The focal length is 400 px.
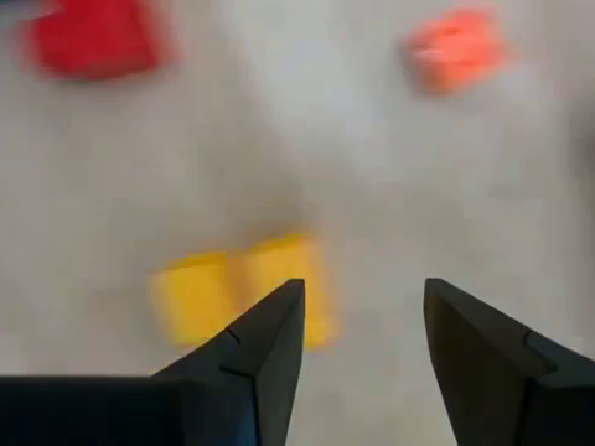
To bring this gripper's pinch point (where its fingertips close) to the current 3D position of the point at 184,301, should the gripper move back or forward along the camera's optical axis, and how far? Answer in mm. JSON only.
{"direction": "forward", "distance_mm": 89}

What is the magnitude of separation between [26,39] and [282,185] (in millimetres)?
131

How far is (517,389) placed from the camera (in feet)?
0.20

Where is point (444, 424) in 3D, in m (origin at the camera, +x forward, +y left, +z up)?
(0.231, -0.087, -0.120)

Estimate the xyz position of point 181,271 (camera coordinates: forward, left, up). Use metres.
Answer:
(0.195, 0.055, -0.023)

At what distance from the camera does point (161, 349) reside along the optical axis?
236 mm

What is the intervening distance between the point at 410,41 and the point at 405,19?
1.1 centimetres

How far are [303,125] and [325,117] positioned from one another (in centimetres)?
1.2

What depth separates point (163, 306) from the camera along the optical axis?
0.23 meters

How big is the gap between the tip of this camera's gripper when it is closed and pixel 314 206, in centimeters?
11.2

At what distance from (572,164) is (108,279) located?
0.854 feet

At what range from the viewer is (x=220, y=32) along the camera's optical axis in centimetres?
20.5

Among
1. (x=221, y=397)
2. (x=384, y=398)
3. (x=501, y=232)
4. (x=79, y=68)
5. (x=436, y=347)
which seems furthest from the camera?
(x=384, y=398)

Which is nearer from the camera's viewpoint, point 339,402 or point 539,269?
point 539,269

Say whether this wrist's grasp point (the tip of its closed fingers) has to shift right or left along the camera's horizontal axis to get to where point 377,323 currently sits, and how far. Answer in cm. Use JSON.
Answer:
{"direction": "right", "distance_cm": 2.7}

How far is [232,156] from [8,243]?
0.13 meters

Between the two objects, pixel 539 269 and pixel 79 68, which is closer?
pixel 79 68

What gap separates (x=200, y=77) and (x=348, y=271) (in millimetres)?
129

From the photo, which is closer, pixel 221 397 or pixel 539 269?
pixel 221 397

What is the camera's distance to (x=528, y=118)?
0.20 meters

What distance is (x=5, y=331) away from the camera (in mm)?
240

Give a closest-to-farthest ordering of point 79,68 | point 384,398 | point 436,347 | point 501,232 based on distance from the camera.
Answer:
point 436,347 → point 79,68 → point 501,232 → point 384,398

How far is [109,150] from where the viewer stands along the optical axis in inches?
8.63

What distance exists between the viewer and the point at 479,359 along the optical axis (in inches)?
2.83

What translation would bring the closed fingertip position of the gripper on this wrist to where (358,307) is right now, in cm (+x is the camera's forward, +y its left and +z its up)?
(11.6, -1.6, -2.9)

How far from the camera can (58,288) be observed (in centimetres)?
23.4

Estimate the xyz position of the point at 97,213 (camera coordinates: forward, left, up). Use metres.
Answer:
(0.225, 0.108, 0.005)
